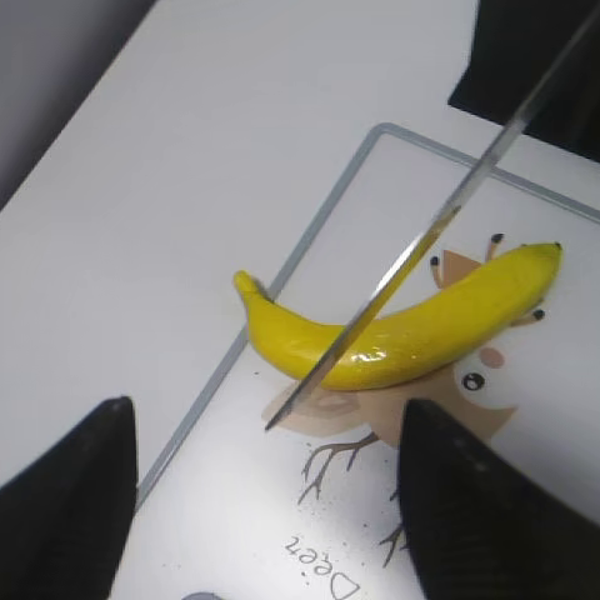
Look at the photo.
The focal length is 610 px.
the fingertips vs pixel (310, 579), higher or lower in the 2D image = higher
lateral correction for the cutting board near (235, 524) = left
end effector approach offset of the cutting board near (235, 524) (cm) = 17.4
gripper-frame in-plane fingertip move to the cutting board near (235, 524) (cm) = left 1.4 / down 17.5
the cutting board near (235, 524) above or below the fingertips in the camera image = below
